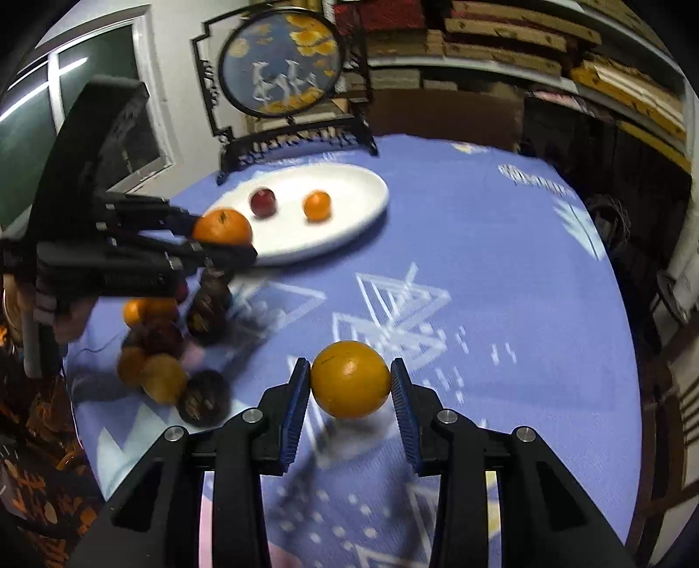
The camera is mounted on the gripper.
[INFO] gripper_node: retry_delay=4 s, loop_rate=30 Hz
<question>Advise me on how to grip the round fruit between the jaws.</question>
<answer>Gently, around its middle, without squeezing.</answer>
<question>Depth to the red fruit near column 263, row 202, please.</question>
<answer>332 mm</answer>
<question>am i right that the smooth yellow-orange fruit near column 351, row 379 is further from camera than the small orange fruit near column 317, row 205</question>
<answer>no</answer>
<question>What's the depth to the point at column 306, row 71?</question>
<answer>443 mm</answer>
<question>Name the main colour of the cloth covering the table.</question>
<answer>The cloth is mainly blue.</answer>
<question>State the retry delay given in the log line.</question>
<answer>4 s</answer>
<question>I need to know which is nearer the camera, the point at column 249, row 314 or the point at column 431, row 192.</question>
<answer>the point at column 249, row 314</answer>
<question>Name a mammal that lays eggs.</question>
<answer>The echidna.</answer>
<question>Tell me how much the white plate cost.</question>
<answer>Can't tell from the photo.</answer>
